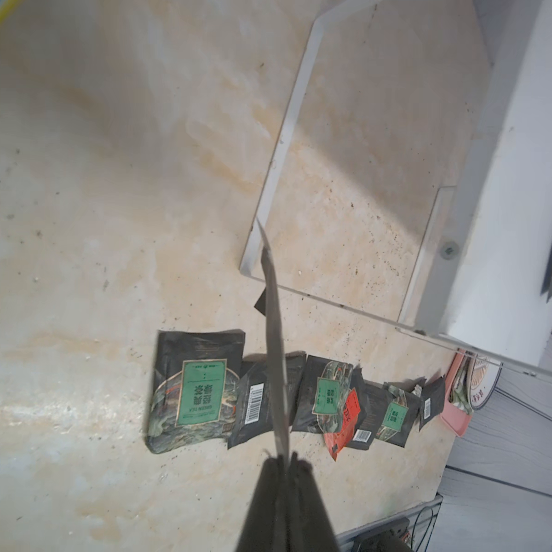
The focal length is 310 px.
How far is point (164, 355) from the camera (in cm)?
22.6
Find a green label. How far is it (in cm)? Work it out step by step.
Position in the image: (203, 372)
Opposite edges: (197, 423), (205, 360)
Size in pixels = √((205 - 197)² + (423 - 360)²) = 64 px
Physical size ≈ 4.9 cm
Depth = focal length · physical size / size in pixels = 310 · 4.9 / 64 = 23.7 cm
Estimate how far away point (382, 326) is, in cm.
41.8
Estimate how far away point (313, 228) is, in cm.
30.0
